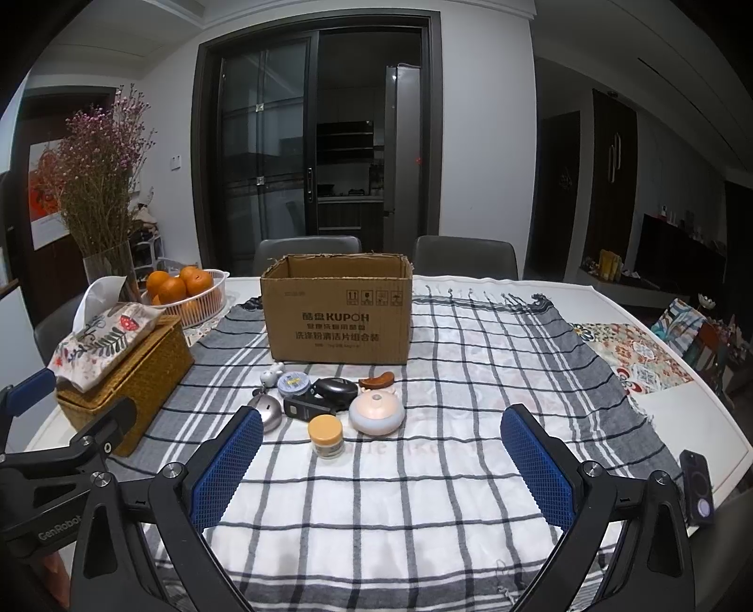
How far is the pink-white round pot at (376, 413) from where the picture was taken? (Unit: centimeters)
33.9 cm
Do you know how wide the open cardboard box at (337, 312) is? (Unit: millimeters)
226 mm
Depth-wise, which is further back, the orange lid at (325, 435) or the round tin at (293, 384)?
the round tin
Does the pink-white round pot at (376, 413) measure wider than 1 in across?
yes
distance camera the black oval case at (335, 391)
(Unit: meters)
0.370 m
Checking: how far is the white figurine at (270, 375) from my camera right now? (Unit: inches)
16.1 in
